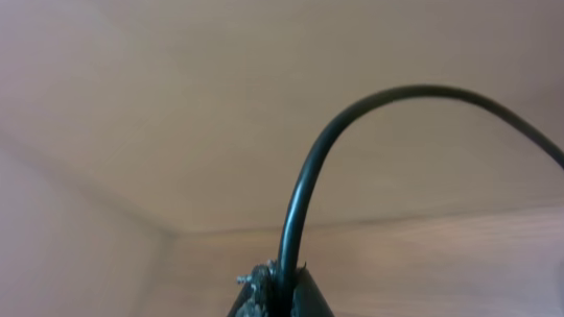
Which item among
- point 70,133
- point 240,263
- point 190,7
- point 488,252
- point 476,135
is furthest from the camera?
point 240,263

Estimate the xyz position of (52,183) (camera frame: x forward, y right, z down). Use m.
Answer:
(0.988, -0.664, 0.071)

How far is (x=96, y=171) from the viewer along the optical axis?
85.6 cm

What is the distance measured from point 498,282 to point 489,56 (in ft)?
0.941

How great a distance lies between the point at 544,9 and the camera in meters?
0.250

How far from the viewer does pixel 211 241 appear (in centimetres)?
95.1

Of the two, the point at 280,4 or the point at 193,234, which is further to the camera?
the point at 193,234

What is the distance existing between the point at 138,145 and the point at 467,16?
0.585m

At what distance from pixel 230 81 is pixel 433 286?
393mm

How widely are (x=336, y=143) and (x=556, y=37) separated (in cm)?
25.8

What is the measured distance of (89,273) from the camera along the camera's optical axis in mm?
1002

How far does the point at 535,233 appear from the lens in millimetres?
413

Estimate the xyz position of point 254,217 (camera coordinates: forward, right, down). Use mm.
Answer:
(785, -64, 136)

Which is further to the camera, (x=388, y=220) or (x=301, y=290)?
(x=388, y=220)

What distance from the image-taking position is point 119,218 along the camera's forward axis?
3.602 ft

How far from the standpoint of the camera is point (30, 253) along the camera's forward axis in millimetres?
918

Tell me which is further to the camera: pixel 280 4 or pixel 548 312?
pixel 548 312

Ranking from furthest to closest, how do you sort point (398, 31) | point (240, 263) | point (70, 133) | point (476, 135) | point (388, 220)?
1. point (240, 263)
2. point (70, 133)
3. point (388, 220)
4. point (476, 135)
5. point (398, 31)

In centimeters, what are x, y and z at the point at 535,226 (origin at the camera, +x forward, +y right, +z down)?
(41.7, 32.1, 8.7)

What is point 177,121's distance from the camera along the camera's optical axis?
21.36 inches

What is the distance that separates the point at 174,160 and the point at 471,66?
53.0 centimetres

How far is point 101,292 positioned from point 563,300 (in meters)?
1.095

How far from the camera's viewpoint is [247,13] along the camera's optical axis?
1.092ft
